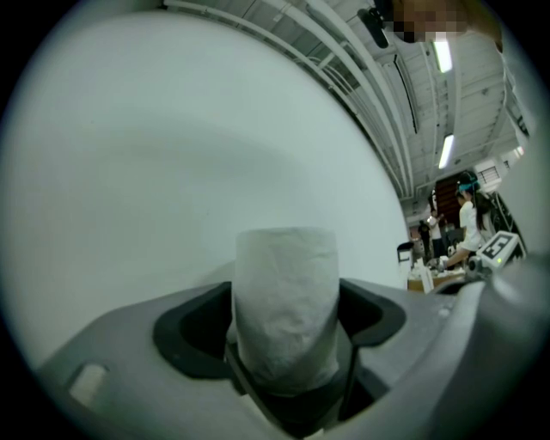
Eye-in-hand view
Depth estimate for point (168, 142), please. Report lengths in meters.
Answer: Looks like 0.104 meters.
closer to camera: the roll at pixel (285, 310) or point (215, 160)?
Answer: That's the roll at pixel (285, 310).
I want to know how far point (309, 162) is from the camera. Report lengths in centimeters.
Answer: The camera is 27.5 centimeters from point (309, 162).
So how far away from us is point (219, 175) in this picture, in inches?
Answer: It's 5.5 inches away.
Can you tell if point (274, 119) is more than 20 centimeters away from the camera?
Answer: Yes
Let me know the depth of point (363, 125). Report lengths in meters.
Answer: That's 1.134 meters.
